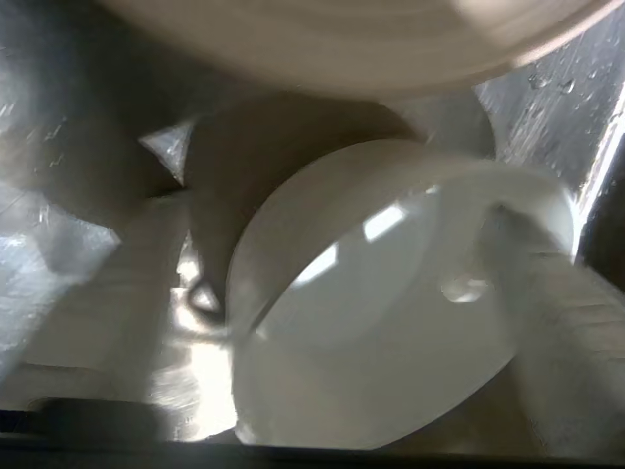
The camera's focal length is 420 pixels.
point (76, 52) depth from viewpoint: 95 mm
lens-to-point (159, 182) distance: 118 mm
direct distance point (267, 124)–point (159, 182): 36 mm
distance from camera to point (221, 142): 120 mm
